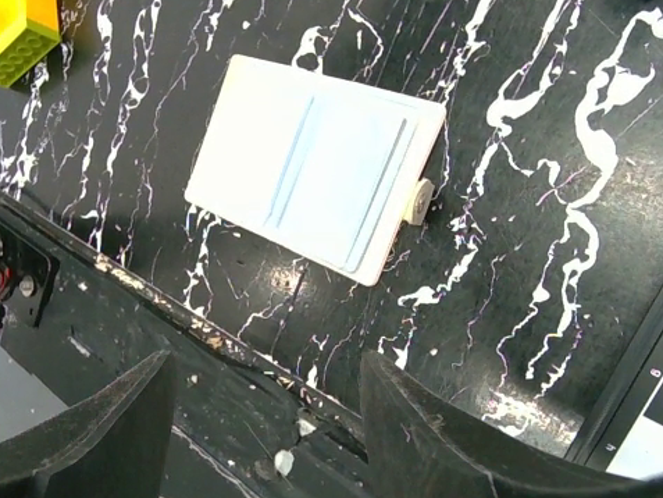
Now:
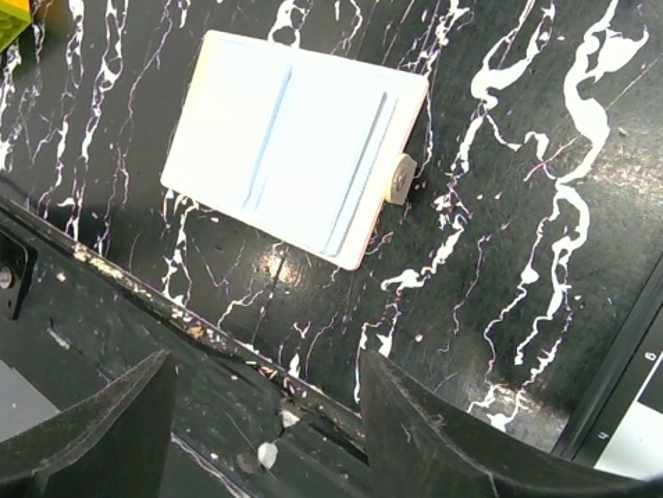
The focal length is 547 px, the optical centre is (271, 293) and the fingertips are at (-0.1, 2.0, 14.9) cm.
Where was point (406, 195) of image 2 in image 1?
[424, 216]
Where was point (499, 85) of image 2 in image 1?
[514, 114]
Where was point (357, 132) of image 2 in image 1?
[377, 156]
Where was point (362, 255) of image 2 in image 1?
[379, 272]
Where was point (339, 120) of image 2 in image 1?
[360, 143]
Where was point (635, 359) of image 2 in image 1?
[641, 375]
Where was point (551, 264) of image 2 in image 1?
[561, 284]
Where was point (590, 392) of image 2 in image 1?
[598, 407]
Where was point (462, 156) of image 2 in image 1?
[477, 180]
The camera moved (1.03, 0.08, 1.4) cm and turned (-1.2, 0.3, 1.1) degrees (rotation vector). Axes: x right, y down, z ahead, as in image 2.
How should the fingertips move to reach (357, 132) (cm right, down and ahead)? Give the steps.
Same point in image 1: (377, 156)
Lens distortion: small
Without the rotation = (377, 156) rotated by (1.2, -0.3, -1.1) degrees = (372, 142)
Parallax in x = 372 - 357 = 15 px
Pixels from centre = 372 - 271 = 101 px
Depth = (focal length · move right - pixels from centre · move ahead) / parallax = (547 · 1.03 - 101 · 1.4) / 15 = (563.41 - 141.4) / 15 = 422.01 / 15 = 28.1 cm
Right of the camera = (x - centre x) · depth / focal length = (357 - 271) · 28.1 / 547 = 4.4 cm
Down from the camera = (y - centre y) · depth / focal length = (132 - 293) · 28.1 / 547 = -8.3 cm
Offset = (right, down, depth) - fingertips = (4.4, -8.3, 28.1) - (-0.1, 2.0, 14.9) = (4.5, -10.3, 13.2) cm
Between the fingers? no
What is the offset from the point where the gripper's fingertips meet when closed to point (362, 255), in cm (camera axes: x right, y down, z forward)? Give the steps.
Same point in image 1: (379, 272)
Lens distortion: small
Without the rotation = (379, 272) rotated by (1.2, -0.3, -1.1) degrees = (376, 259)
Parallax in x = 376 - 362 = 14 px
Pixels from centre = 376 - 271 = 105 px
Depth = (focal length · move right - pixels from centre · move ahead) / parallax = (547 · 1.03 - 105 · 1.4) / 14 = (563.41 - 147) / 14 = 416.41 / 14 = 29.7 cm
Right of the camera = (x - centre x) · depth / focal length = (362 - 271) · 29.7 / 547 = 4.9 cm
Down from the camera = (y - centre y) · depth / focal length = (255 - 293) · 29.7 / 547 = -2.1 cm
Offset = (right, down, depth) - fingertips = (4.9, -2.1, 29.7) - (-0.1, 2.0, 14.9) = (5.0, -4.1, 14.8) cm
Between the fingers? no
